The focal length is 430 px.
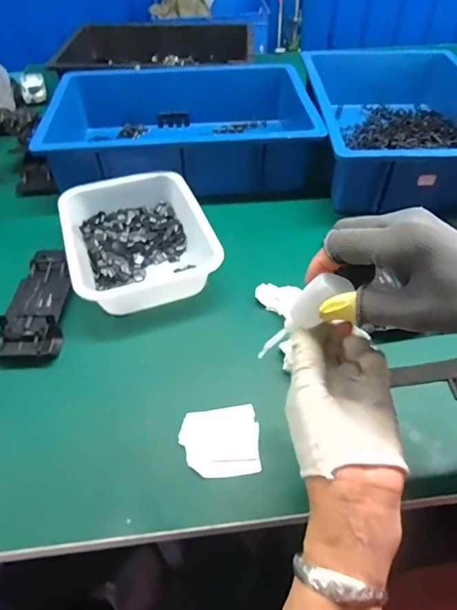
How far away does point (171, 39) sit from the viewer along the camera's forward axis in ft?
3.596

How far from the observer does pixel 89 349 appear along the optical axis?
1.724 ft

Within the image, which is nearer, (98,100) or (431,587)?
(431,587)

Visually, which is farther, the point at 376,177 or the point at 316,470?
the point at 376,177

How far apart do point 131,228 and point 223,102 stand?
0.391 metres

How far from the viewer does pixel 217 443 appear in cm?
42.6

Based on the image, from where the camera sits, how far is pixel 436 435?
43.0cm

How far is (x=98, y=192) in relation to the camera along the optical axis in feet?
2.148

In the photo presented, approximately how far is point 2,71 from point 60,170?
1.479ft

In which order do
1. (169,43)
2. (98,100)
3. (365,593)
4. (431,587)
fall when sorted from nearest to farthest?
1. (365,593)
2. (431,587)
3. (98,100)
4. (169,43)

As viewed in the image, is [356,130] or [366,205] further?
[356,130]

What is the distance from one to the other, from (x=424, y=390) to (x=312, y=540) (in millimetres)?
241

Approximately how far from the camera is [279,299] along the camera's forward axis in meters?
0.549

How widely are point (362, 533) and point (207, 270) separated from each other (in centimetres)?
35.1

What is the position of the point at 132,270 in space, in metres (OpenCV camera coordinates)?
(-0.134, -0.048, 0.599)

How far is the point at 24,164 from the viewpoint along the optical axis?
29.54 inches

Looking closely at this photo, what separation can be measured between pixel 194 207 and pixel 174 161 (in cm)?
10.6

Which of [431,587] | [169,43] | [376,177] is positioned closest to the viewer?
[431,587]

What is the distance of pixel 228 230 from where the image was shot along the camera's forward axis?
0.625 meters

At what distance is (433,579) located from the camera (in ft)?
1.320

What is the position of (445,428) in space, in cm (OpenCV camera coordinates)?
(22.1, 12.6, 43.5)

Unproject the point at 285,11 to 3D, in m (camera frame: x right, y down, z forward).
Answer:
(0.306, -1.584, 2.309)

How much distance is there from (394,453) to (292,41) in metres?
2.552
